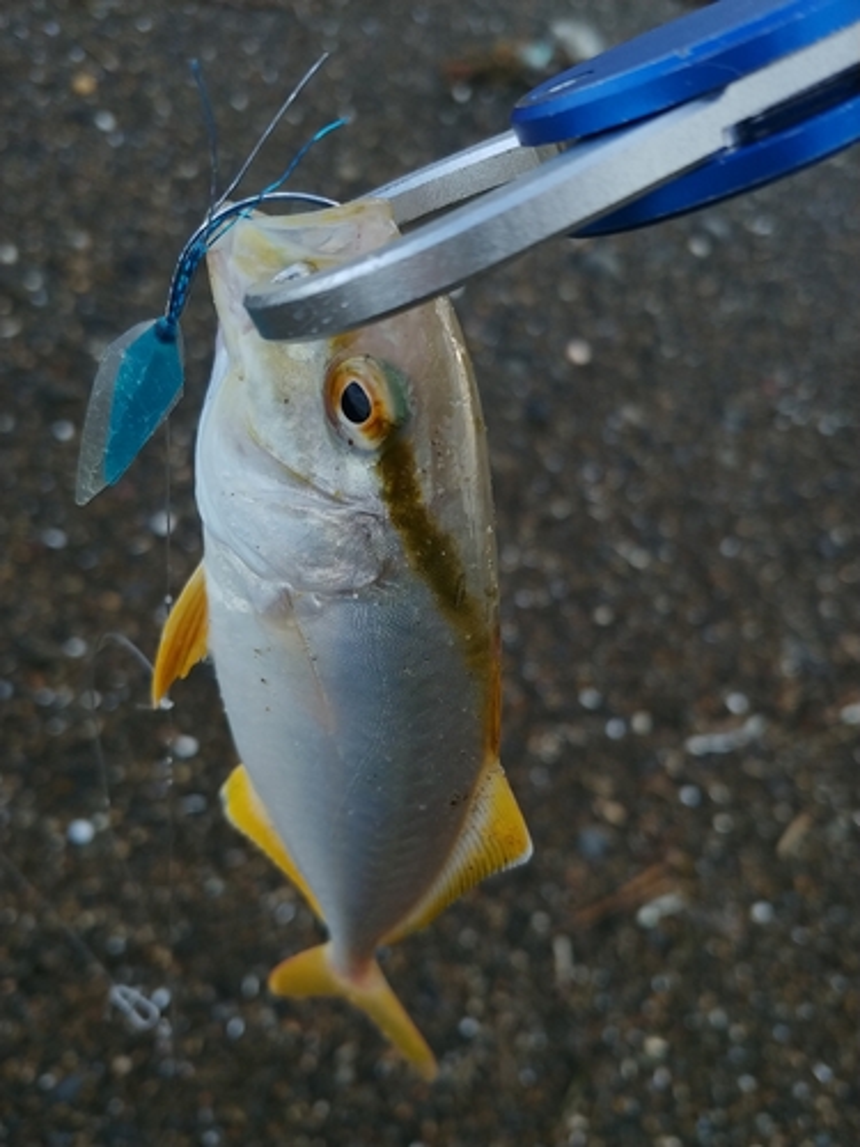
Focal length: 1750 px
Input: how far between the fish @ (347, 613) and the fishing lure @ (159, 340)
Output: 60 millimetres
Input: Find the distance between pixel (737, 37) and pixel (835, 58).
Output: 14 millimetres
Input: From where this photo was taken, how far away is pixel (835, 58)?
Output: 251 millimetres
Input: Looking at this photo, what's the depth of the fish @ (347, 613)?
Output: 322 millimetres
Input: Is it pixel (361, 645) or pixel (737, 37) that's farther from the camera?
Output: pixel (361, 645)
